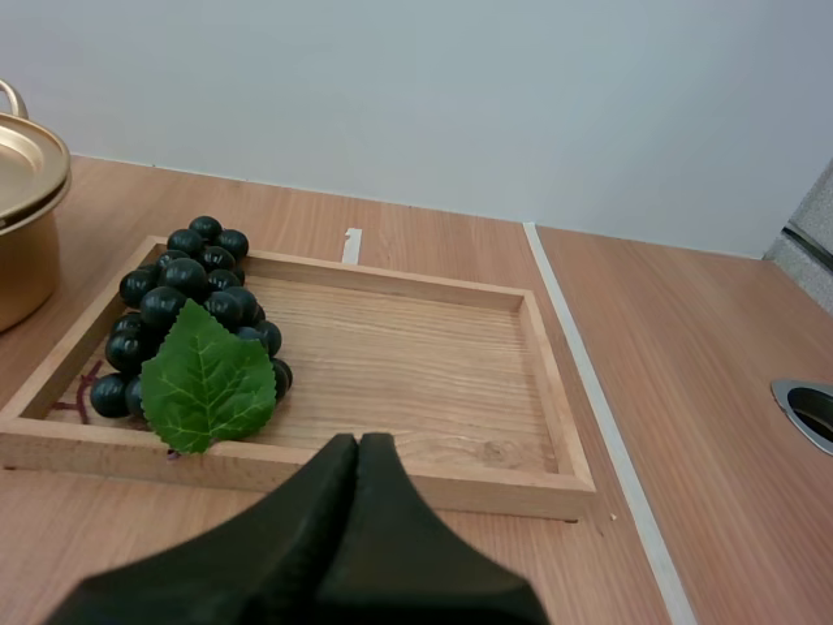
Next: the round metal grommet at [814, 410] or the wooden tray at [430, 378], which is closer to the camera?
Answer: wooden tray
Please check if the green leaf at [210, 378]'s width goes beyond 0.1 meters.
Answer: No.
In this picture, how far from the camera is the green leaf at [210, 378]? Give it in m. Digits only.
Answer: 0.210
